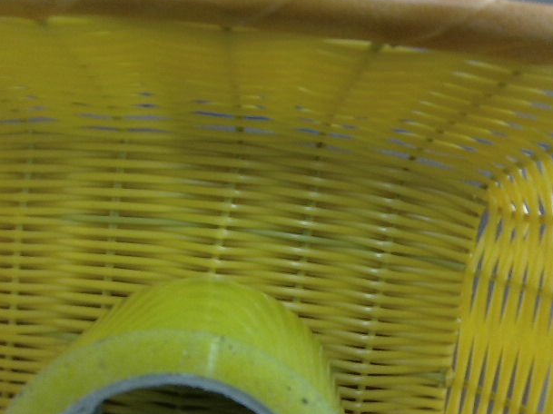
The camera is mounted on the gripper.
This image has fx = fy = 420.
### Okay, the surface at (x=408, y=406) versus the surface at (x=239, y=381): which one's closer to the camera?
the surface at (x=239, y=381)

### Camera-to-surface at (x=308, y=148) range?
6.1 inches

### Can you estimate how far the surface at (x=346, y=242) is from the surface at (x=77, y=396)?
3.9 inches

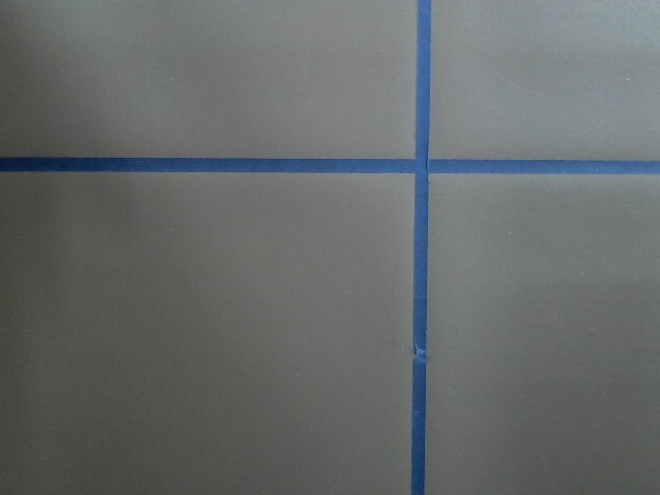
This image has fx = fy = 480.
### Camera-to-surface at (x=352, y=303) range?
13.6 inches

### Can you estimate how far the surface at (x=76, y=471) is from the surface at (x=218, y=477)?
4.0 inches

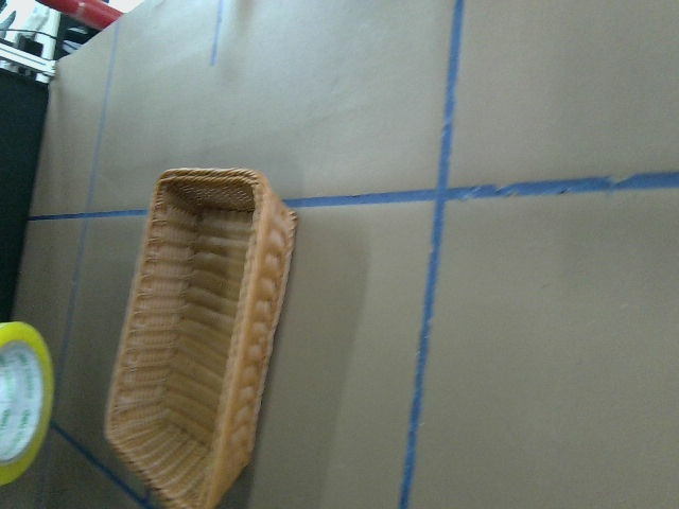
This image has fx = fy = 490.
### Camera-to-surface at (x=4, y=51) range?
46.0 inches

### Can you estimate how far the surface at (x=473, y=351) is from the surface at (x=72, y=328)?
32.7 inches

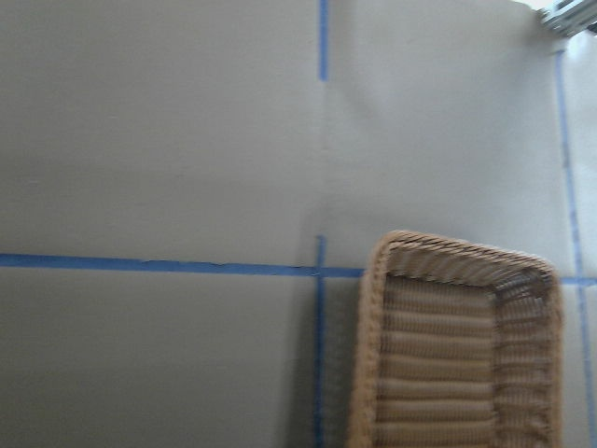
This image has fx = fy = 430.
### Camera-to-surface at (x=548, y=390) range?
18.2 inches

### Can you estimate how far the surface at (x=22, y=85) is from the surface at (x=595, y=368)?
27.9 inches

